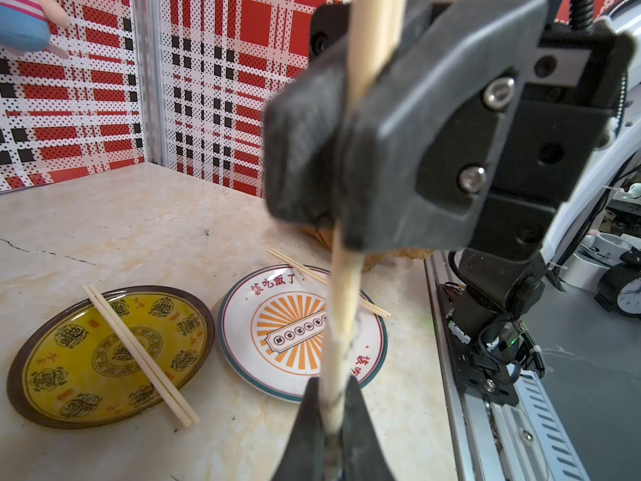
The estimated distance from the white plate @ column 241, row 325 to the disposable chopsticks @ column 141, row 354 is 9 cm.
The distance from the camera to the disposable chopsticks @ column 141, row 354 is 25 cm.
The estimated depth of the yellow plate @ column 46, row 375 from the camera is 24 cm.
In camera coordinates, the white plate @ column 241, row 325 has a depth of 31 cm.
Relative to the camera, pixel column 199, row 401 sits at a depth of 25 cm.
In this image, the depth of pixel column 470, row 287 is roughly 35 cm.
